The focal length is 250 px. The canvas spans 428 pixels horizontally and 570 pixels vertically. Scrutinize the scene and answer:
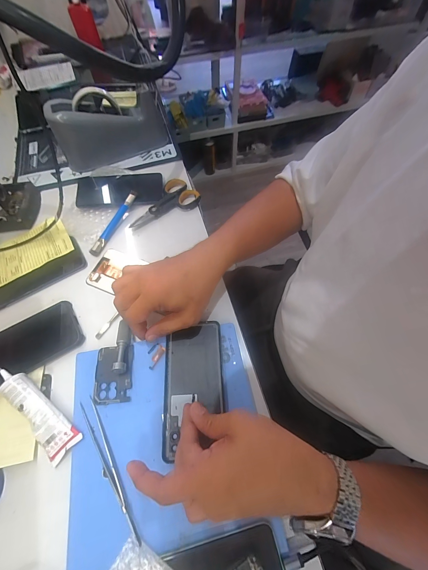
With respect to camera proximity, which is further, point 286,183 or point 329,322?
point 286,183

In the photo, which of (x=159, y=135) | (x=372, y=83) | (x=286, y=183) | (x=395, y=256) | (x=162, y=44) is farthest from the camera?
(x=372, y=83)

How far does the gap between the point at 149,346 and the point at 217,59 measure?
4.518 feet

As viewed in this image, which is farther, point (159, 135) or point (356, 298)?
point (159, 135)

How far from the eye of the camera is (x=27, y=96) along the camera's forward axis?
0.67m

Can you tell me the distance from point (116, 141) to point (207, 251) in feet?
1.17

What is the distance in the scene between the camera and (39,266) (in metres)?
0.39

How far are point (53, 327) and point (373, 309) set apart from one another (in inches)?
16.08

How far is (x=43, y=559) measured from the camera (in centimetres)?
25.6

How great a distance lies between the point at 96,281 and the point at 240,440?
31.1 centimetres

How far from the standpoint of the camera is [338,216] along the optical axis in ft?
0.99

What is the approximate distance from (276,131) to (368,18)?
0.63m

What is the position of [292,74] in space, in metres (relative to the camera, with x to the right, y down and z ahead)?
(0.444, -1.193, 1.403)

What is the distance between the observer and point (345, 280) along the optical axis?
29.3 cm

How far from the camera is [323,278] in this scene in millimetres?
328

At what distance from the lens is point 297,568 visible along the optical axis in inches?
9.47

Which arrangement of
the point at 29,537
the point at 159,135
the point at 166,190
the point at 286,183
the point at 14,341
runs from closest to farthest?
the point at 29,537
the point at 14,341
the point at 286,183
the point at 166,190
the point at 159,135

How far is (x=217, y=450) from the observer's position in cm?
20.9

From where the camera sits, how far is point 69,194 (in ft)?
1.58

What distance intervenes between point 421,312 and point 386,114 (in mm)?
198

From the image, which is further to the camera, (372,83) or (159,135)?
(372,83)

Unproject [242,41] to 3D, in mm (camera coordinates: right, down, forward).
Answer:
(121, -1024, 1044)

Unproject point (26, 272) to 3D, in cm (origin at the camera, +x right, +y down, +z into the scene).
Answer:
(-29.2, -1.9, 38.7)
